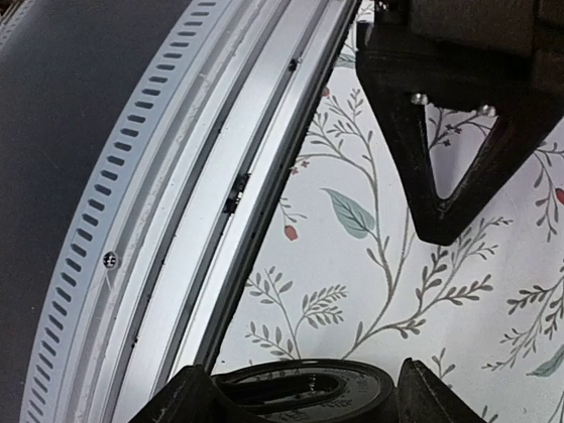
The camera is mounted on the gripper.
Of the spot at 78,345 and the spot at 110,131, the more distant from the viewpoint is the spot at 110,131.
From the lens, the spot at 563,292 is about 136 millimeters away.
The estimated depth of the spot at 435,191 from the camera is 115 millimeters.
The range from the camera to the spot at 341,402 is 104 millimeters.
